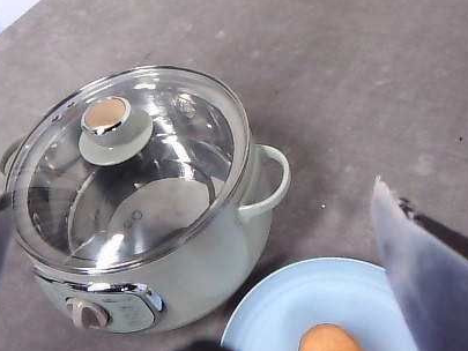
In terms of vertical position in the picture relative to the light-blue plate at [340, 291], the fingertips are further up.
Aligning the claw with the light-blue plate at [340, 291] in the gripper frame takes 13.2 centimetres to the right and 26.0 centimetres down.
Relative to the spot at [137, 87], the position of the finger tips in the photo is lower.
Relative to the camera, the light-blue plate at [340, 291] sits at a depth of 48.0 centimetres.
